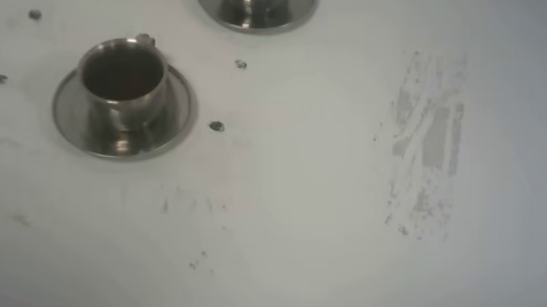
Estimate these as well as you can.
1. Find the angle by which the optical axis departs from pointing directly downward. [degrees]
39
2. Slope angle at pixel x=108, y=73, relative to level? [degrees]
36
